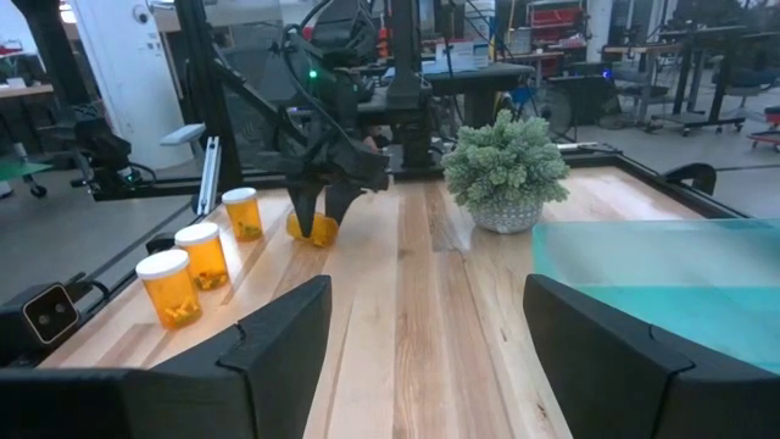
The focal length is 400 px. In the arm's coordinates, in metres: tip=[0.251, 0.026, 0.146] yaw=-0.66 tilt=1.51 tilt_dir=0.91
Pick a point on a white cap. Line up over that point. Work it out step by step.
White cap: pixel (166, 262)
Going straight down, the gripper lands: below the picture
Error right in the picture: about -0.222 m
Error up in the picture: about 0.226 m
Picture right, in the arm's axes = (cos(yaw), sin(yaw)) = (cos(-0.66), sin(-0.66)) = (0.790, -0.613)
Picture up, in the arm's axes = (-sin(yaw), cos(yaw)) = (0.613, 0.790)
Move = error right * picture right + error up * picture up = -0.222 * (0.790, -0.613) + 0.226 * (0.613, 0.790) = (-0.037, 0.315) m
New position = tip + move = (0.251, 0.026) + (-0.037, 0.315) = (0.214, 0.341) m
Distance to move = sqrt((-0.037)^2 + 0.315^2) = 0.317 m
Lined up to begin with (within 0.02 m)? 0.317 >= 0.02, so no
